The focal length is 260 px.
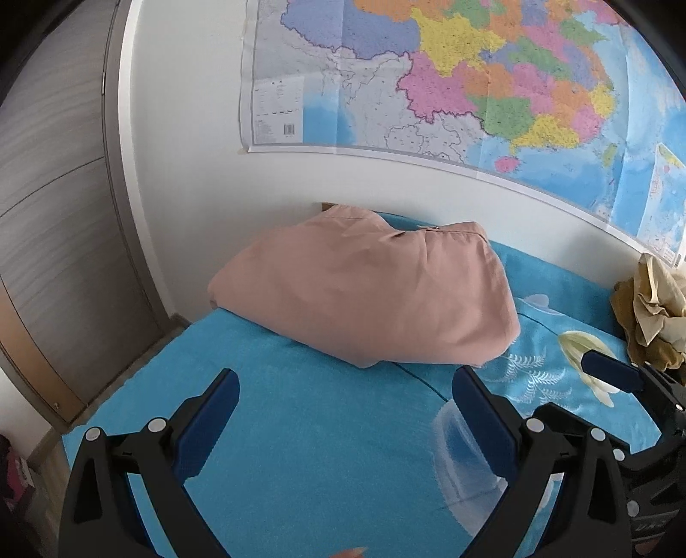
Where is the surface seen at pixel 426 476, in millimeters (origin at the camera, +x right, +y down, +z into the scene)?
(62, 131, 153)

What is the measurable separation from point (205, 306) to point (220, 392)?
101.1cm

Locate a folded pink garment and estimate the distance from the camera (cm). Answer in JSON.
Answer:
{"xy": [365, 291], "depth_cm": 24.7}

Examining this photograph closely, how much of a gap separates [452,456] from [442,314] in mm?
123

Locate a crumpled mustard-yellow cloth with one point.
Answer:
(651, 309)

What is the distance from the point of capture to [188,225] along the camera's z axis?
2.447ft

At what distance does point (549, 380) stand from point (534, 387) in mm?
30

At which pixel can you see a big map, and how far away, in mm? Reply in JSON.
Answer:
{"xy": [472, 86], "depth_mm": 262}

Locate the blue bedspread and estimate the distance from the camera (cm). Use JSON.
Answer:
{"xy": [300, 429], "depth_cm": 18.4}

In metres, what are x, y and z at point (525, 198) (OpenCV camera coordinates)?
(0.283, -0.148, 0.318)

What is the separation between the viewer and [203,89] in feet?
1.46

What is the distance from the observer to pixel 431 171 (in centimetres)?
37.1

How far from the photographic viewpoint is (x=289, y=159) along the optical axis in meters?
0.47

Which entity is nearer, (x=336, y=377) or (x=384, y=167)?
(x=336, y=377)

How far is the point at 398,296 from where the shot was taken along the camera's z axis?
0.775 feet

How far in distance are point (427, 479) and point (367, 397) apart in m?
0.09

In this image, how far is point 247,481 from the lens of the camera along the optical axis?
0.471 ft

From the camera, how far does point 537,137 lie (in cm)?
25.7

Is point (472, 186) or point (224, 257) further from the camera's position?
point (224, 257)

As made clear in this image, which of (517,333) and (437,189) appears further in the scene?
(437,189)

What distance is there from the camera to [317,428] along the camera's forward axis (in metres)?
0.18
